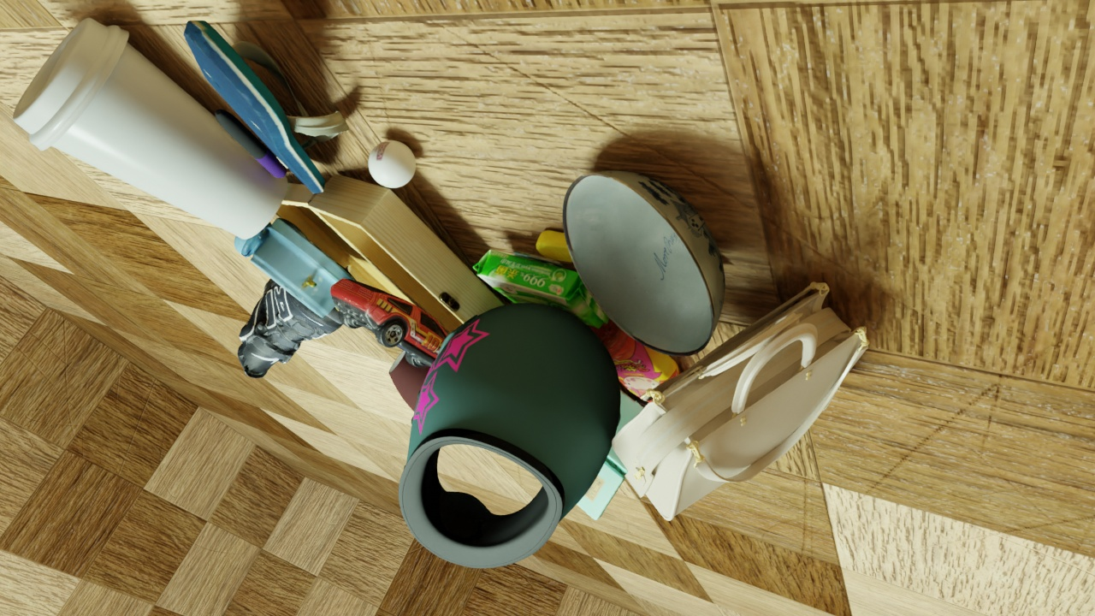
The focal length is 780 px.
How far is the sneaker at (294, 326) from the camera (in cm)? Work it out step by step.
Opposite edges: (243, 369), (336, 309)
Actual size parallel to the image plane: about 14.6 cm
Apparent size = sqrt((336 - 243)^2 + (369 - 309)^2) = 111 px
Depth = focal length * actual size / apparent size = 780 * 14.6 / 111 = 102.6 cm
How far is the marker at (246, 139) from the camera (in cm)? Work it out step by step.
Opposite edges: (216, 110), (284, 177)
Actual size parallel to the image plane: about 8.9 cm
Apparent size = sqrt((284 - 216)^2 + (177 - 110)^2) = 95 px
Depth = focal length * actual size / apparent size = 780 * 8.9 / 95 = 73.1 cm
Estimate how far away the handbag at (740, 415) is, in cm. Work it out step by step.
Opposite edges: (630, 486), (863, 329)
Actual size parallel to the image plane: about 20.9 cm
Apparent size = sqrt((863 - 630)^2 + (486 - 329)^2) = 281 px
Depth = focal length * actual size / apparent size = 780 * 20.9 / 281 = 58.0 cm
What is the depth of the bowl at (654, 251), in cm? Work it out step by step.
Opposite edges: (588, 173), (704, 348)
Actual size parallel to the image plane: about 15.3 cm
Apparent size = sqrt((704 - 588)^2 + (348 - 173)^2) = 210 px
Depth = focal length * actual size / apparent size = 780 * 15.3 / 210 = 56.8 cm
